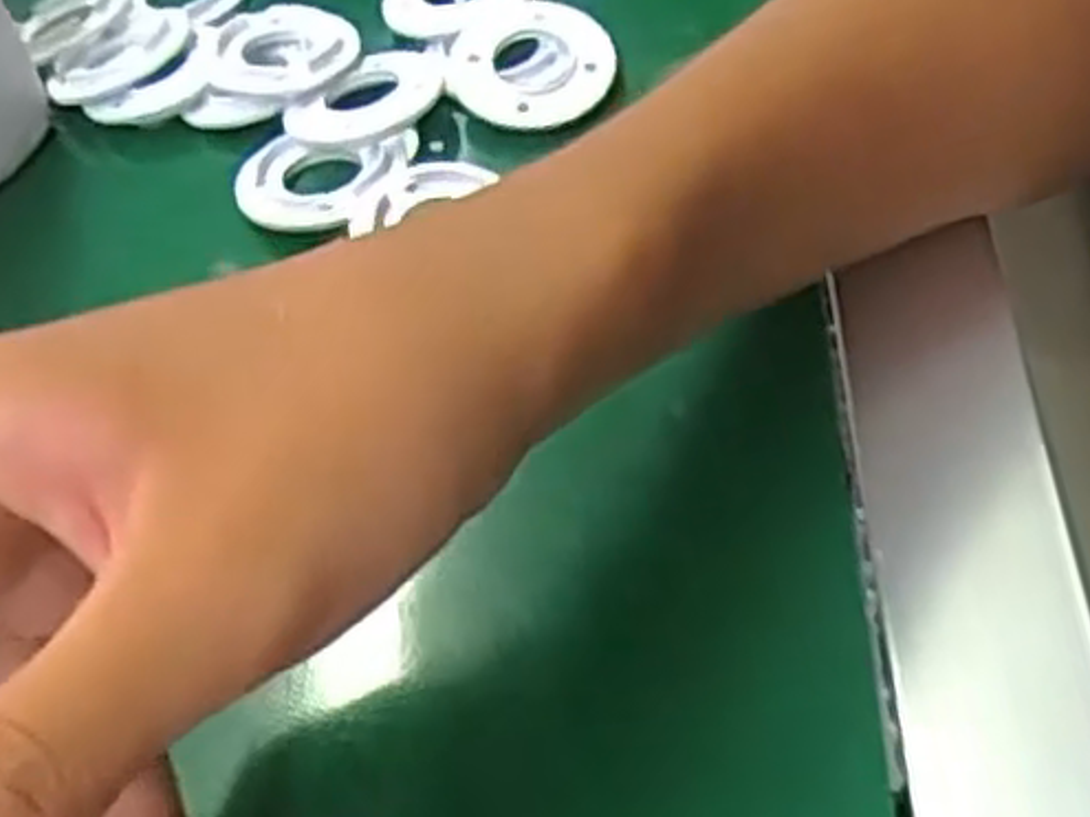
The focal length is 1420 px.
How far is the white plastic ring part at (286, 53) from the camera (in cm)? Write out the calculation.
Edges: (216, 42), (358, 59)
Physical size ≈ 4.0 cm
Apparent size = √((358 - 216)² + (59 - 42)²) = 143 px
Depth = focal length × physical size / apparent size = 1420 × 4.0 / 143 = 39.7 cm
